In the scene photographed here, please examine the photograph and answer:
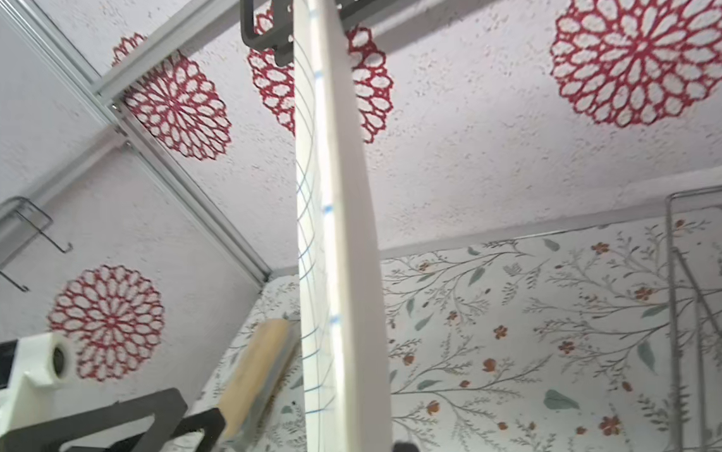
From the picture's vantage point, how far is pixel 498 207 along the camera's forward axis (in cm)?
60.8

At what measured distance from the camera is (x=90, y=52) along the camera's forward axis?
0.697 m

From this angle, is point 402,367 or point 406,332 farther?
point 406,332

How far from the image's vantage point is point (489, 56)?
0.477 meters

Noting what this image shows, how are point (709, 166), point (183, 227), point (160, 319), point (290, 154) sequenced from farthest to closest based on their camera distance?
point (183, 227)
point (160, 319)
point (290, 154)
point (709, 166)

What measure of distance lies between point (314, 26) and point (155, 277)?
2.592ft

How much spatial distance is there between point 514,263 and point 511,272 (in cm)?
1.5

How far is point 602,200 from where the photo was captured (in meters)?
0.536

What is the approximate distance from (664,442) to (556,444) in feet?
0.270

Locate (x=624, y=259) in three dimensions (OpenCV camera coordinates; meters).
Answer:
(0.297, 0.036, 0.463)

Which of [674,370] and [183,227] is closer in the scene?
[674,370]

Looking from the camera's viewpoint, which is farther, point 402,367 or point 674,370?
point 402,367

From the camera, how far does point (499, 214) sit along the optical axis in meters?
0.617

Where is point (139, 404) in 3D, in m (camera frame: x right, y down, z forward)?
(-0.118, 0.090, 0.233)

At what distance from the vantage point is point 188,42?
61.6 cm

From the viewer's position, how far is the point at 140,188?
78.0 cm

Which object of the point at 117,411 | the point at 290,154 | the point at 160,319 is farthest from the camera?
the point at 160,319

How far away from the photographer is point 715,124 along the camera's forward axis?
0.434m

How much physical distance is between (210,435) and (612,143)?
1.634ft

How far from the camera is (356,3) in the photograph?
1.275 feet

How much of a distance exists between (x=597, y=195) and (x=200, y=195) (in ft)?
2.250

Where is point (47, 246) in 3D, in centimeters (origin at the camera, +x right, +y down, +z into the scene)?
(-46.7, 2.9, 65.8)

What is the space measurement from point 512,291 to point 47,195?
67.4 centimetres
